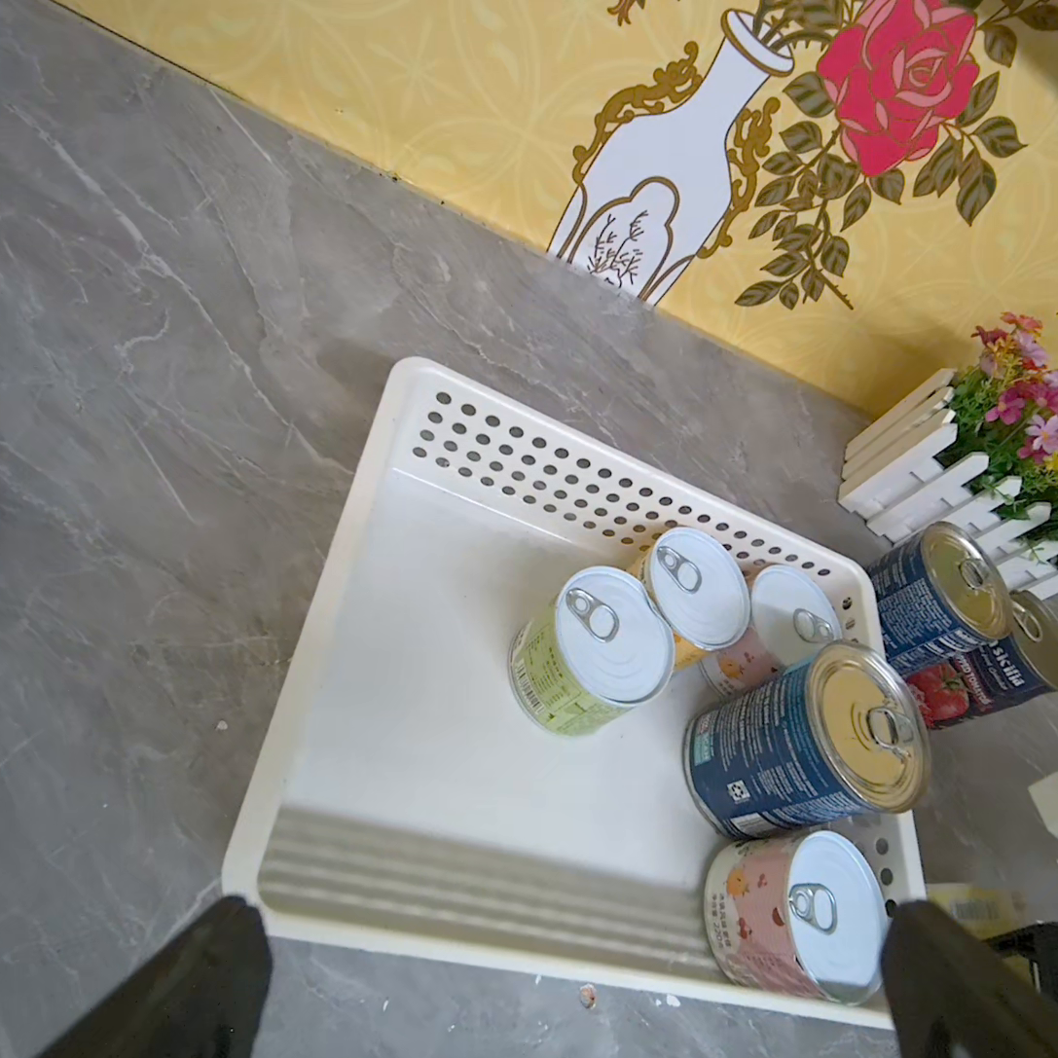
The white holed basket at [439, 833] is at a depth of 32.9 centimetres.
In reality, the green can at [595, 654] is 6.6 centimetres wide.
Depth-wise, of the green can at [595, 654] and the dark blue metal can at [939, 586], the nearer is the green can.
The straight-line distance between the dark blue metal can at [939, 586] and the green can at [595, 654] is 25.6 centimetres.
